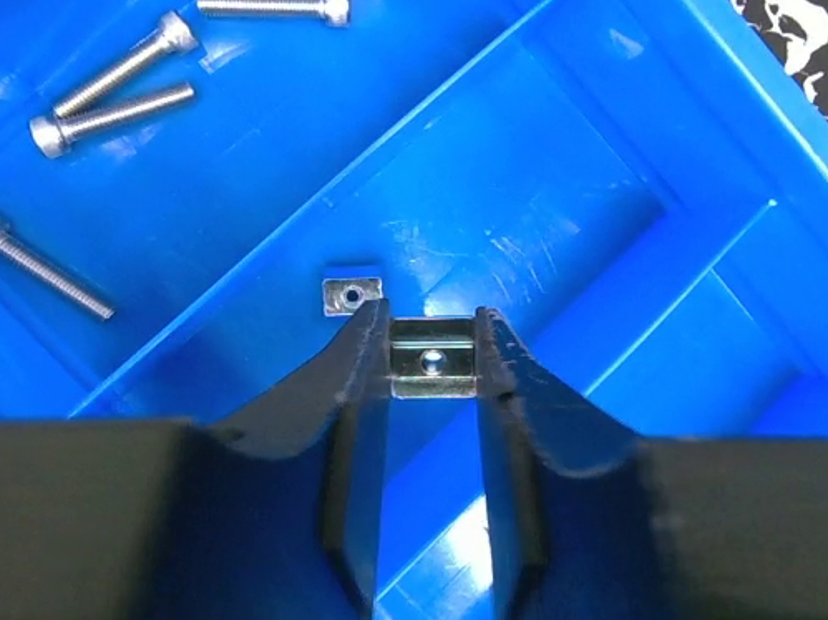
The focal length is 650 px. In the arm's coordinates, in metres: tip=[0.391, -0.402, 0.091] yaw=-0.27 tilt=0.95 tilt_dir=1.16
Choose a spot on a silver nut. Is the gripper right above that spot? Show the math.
Silver nut: at (437, 357)
Where the gripper would land: (435, 325)
Gap right in the image ≈ -0.003 m
Gap up in the image ≈ -0.006 m
Image right, in the arm's axes = (cos(yaw), sin(yaw)) = (cos(-0.27), sin(-0.27)) = (0.964, -0.267)
Image up, in the arm's axes = (-sin(yaw), cos(yaw)) = (0.267, 0.964)
Move = gap right * image right + gap up * image up = -0.003 * (0.964, -0.267) + (-0.006) * (0.267, 0.964) = (-0.004, -0.005) m
Target = tip + move = (0.391, -0.402) + (-0.004, -0.005) = (0.387, -0.407) m
Length of the move = sqrt((-0.004)^2 + (-0.005)^2) = 0.006 m
Lined up (within 0.02 m)? 0.006 < 0.02, so yes
